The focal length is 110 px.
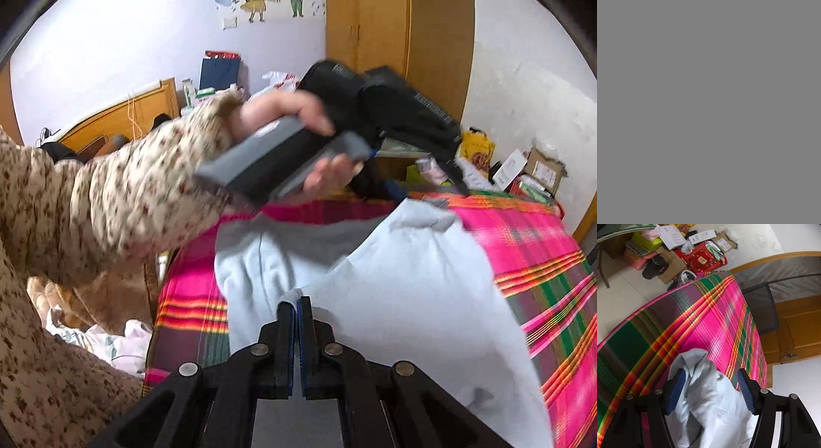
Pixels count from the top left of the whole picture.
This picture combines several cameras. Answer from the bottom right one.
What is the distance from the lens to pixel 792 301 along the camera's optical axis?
3.963 feet

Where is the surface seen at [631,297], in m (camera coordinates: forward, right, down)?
(0.641, -0.625, -0.318)

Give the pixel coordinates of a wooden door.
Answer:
[811, 324]

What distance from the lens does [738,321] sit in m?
0.334

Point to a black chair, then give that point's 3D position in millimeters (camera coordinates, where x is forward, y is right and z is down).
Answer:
[761, 310], at (755, 414, -210)

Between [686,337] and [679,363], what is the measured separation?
0.130 ft

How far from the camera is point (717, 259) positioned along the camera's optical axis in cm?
69.5

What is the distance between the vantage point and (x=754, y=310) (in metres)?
0.773

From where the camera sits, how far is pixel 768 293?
0.666 m

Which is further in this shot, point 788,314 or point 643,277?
point 788,314

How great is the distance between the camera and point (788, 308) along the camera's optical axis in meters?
1.183

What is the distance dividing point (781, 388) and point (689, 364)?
126.3cm

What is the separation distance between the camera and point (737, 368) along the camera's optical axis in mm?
257

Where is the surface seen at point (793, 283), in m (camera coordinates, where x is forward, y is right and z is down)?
(1.032, 1.197, -0.788)

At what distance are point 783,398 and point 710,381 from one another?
0.083m

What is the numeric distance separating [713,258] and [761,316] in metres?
0.620

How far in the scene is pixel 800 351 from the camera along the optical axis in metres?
0.735

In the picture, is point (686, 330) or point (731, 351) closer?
point (686, 330)

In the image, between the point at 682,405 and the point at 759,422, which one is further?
the point at 682,405
